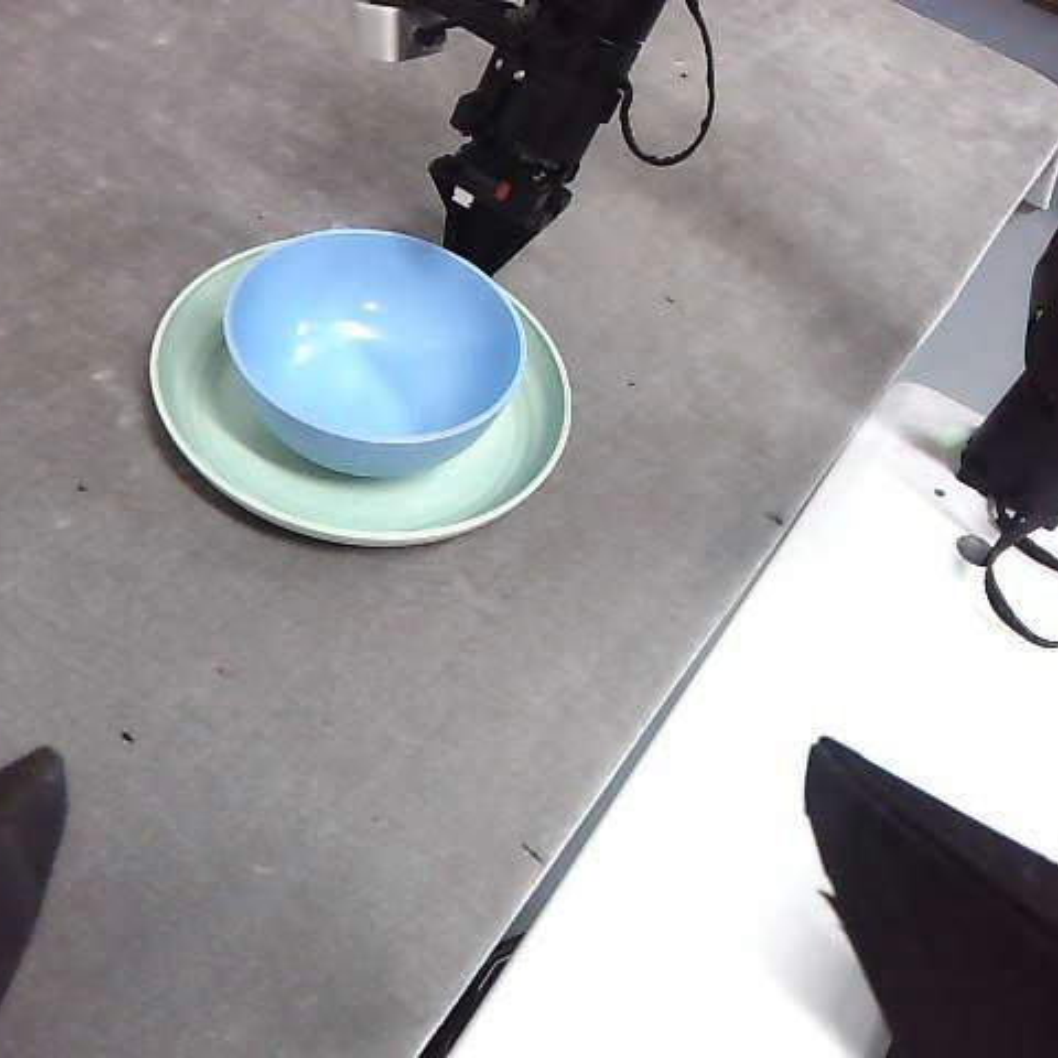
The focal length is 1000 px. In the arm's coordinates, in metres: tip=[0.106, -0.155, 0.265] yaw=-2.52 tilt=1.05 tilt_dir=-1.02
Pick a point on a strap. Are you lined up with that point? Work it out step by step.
Strap: pixel (995, 589)
Going straight down, the gripper lands: below the image
Error right in the image ≈ 0.298 m
Error up in the image ≈ 0.229 m
Image right, in the arm's axes = (cos(yaw), sin(yaw)) = (cos(-2.52), sin(-2.52)) = (-0.813, -0.582)
Image up, in the arm's axes = (-sin(yaw), cos(yaw)) = (0.582, -0.813)
Move = error right × image right + error up × image up = 0.298 × (-0.813, -0.582) + 0.229 × (0.582, -0.813) = (-0.109, -0.360) m
New position = tip + move = (0.106, -0.155) + (-0.109, -0.360) = (-0.003, -0.515) m
Length of the move = √((-0.109)² + (-0.360)²) = 0.376 m
Lined up (within 0.02 m)? 0.376 ≥ 0.02, so no
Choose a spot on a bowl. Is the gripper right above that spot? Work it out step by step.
Bowl: pixel (373, 340)
Going straight down, the gripper lands: below the image
Error right in the image ≈ -0.007 m
Error up in the image ≈ 0.341 m
Image right, in the arm's axes = (cos(yaw), sin(yaw)) = (cos(-2.52), sin(-2.52)) = (-0.813, -0.582)
Image up, in the arm's axes = (-sin(yaw), cos(yaw)) = (0.582, -0.813)
Move = error right × image right + error up × image up = -0.007 × (-0.813, -0.582) + 0.341 × (0.582, -0.813) = (0.204, -0.273) m
New position = tip + move = (0.106, -0.155) + (0.204, -0.273) = (0.310, -0.428) m
Length of the move = √(0.204² + (-0.273)²) = 0.341 m
Lined up (within 0.02 m)? 0.341 ≥ 0.02, so no
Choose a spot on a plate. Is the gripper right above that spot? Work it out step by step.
Plate: pixel (214, 430)
Going straight down, the gripper lands: below the image
Error right in the image ≈ -0.078 m
Error up in the image ≈ 0.276 m
Image right, in the arm's axes = (cos(yaw), sin(yaw)) = (cos(-2.52), sin(-2.52)) = (-0.813, -0.582)
Image up, in the arm's axes = (-sin(yaw), cos(yaw)) = (0.582, -0.813)
Move = error right × image right + error up × image up = -0.078 × (-0.813, -0.582) + 0.276 × (0.582, -0.813) = (0.224, -0.179) m
New position = tip + move = (0.106, -0.155) + (0.224, -0.179) = (0.330, -0.334) m
Length of the move = √(0.224² + (-0.179)²) = 0.287 m
Lined up (within 0.02 m)? 0.287 ≥ 0.02, so no
